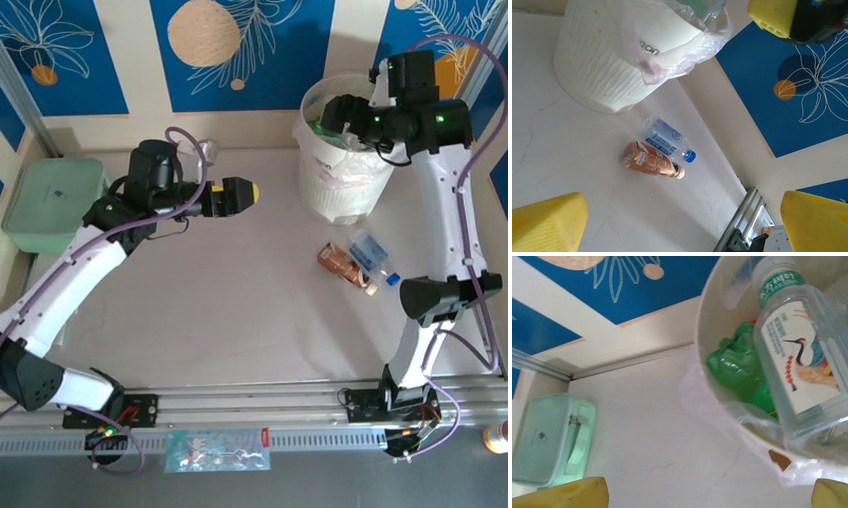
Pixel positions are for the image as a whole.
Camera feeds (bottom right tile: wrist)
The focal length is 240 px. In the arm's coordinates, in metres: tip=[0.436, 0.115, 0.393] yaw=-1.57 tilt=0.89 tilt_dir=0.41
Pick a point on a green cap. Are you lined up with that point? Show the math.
Green cap: pixel (782, 281)
Spot straight below the gripper: (806, 486)
Gap right in the image: about 0.029 m (measured parallel to the ground, though from here the point appears left of the landing spot)
Gap up in the image: about 0.152 m
Image right, in the arm's axes = (cos(yaw), sin(yaw)) = (cos(-1.57), sin(-1.57)) = (0.001, -1.000)
Image up, in the arm's axes = (-sin(yaw), cos(yaw)) = (1.000, 0.001)
Move = gap right * image right + gap up * image up = 0.029 * (0.001, -1.000) + 0.152 * (1.000, 0.001) = (0.152, -0.029) m
Target = tip + move = (0.436, 0.115) + (0.152, -0.029) = (0.588, 0.086) m
Distance to move = sqrt(0.152^2 + (-0.029)^2) = 0.155 m
Lined up (within 0.02 m)? 0.155 >= 0.02, so no
